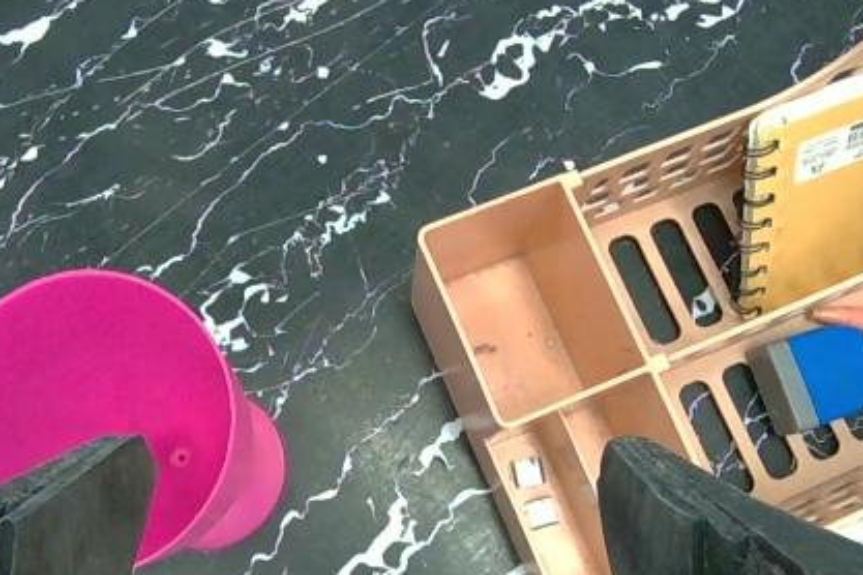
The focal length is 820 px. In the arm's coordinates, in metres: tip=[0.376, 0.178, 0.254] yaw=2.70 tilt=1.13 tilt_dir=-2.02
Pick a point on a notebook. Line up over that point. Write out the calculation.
Notebook: at (826, 156)
Spot straight below the gripper: (374, 521)
Offset right in the picture ≈ 0.192 m
Offset up in the picture ≈ 0.147 m
Picture right, in the arm's axes = (cos(yaw), sin(yaw)) = (cos(2.70), sin(2.70)) = (-0.904, 0.427)
Picture up, in the arm's axes = (-sin(yaw), cos(yaw)) = (-0.427, -0.904)
Move = offset right × picture right + offset up × picture up = 0.192 × (-0.904, 0.427) + 0.147 × (-0.427, -0.904) = (-0.236, -0.051) m
Goal = tip + move = (0.376, 0.178) + (-0.236, -0.051) = (0.140, 0.127) m
Distance to move = √((-0.236)² + (-0.051)²) = 0.241 m
Lined up before the move (within 0.02 m)? 0.241 ≥ 0.02, so no
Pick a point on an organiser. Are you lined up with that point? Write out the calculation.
Organiser: at (582, 321)
Spot straight below the gripper: (374, 521)
Offset right in the picture ≈ 0.091 m
Offset up in the picture ≈ 0.084 m
Picture right, in the arm's axes = (cos(yaw), sin(yaw)) = (cos(2.70), sin(2.70)) = (-0.904, 0.427)
Picture up, in the arm's axes = (-sin(yaw), cos(yaw)) = (-0.427, -0.904)
Move = offset right × picture right + offset up × picture up = 0.091 × (-0.904, 0.427) + 0.084 × (-0.427, -0.904) = (-0.118, -0.037) m
Goal = tip + move = (0.376, 0.178) + (-0.118, -0.037) = (0.258, 0.141) m
Distance to move = √((-0.118)² + (-0.037)²) = 0.124 m
Lined up (within 0.02 m)? 0.124 ≥ 0.02, so no
